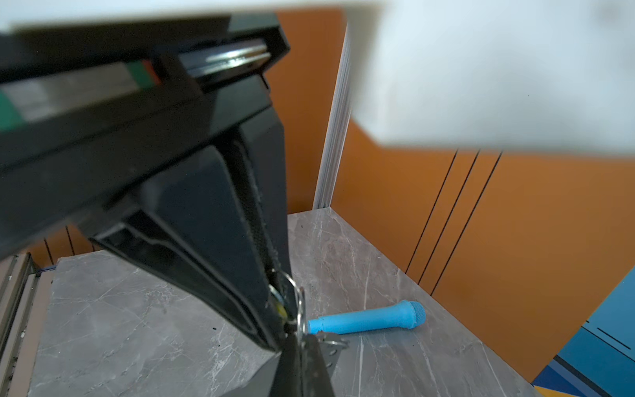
<question>What distance separates the surface at (252, 78) from the camera, in cm? A rough figure will do. Answer in JSON.</question>
<answer>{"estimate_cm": 8}</answer>
<question>i need the depth for the surface at (453, 196)
Report lengths in cm. A rough figure will do. Answer in JSON.</question>
<answer>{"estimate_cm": 57}</answer>
<question>From where this photo was taken, how far away is the light-blue microphone-shaped tube, in cm? A rough figure will do. Answer in JSON.</question>
<answer>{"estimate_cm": 50}</answer>
